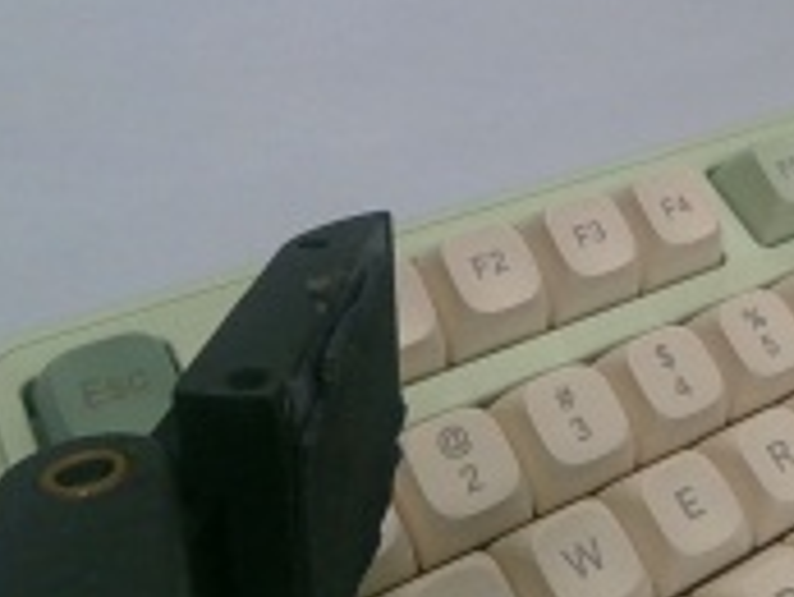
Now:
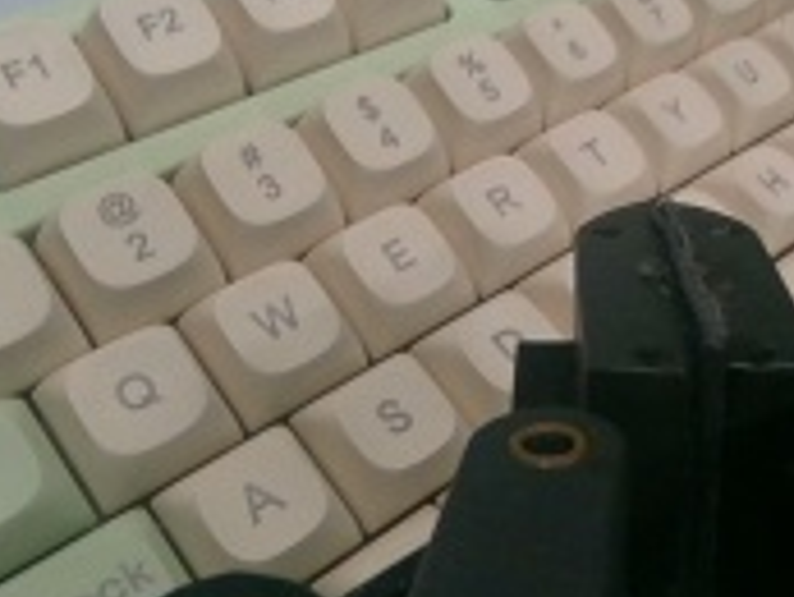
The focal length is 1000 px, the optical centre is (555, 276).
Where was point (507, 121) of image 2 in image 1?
[784, 375]
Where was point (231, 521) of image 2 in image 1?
out of view
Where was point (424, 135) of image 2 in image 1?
[713, 386]
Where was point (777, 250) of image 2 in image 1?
out of view
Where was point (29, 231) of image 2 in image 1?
hidden
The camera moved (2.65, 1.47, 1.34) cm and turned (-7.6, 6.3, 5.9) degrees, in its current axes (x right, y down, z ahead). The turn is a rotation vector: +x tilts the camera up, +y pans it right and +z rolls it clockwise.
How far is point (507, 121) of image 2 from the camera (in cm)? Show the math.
In image 1: (784, 375)
Lens distortion: small
Without the rotation = (784, 375) rotated by (7.6, -6.3, -5.9) degrees = (672, 224)
Disparity in x = 672 − 507 = 165 px
Pixels from centre = 672 − 555 = 117 px
Depth = (focal length × move right − pixels from centre × move ahead) / disparity = (1000 × 2.65 − 117 × 1.34) / 165 = (2650 − 156.78) / 165 = 2493.22 / 165 = 15.1 cm
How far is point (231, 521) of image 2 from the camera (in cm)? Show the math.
In image 1: out of view, so can't triangulate
Depth ≈ 10.9 cm
